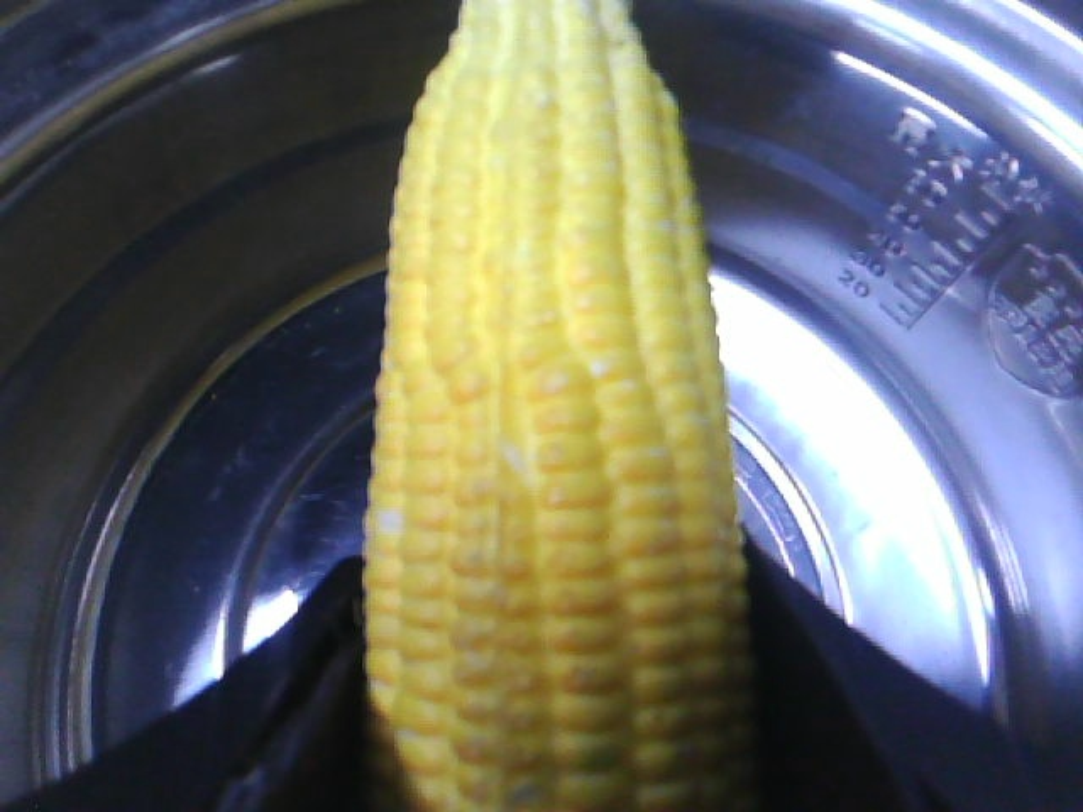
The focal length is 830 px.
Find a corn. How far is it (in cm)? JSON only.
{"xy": [550, 457], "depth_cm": 8.5}
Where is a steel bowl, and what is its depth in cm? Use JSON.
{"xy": [896, 440], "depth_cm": 17.1}
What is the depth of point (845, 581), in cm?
17.6
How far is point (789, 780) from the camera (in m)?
0.096
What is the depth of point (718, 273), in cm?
18.6
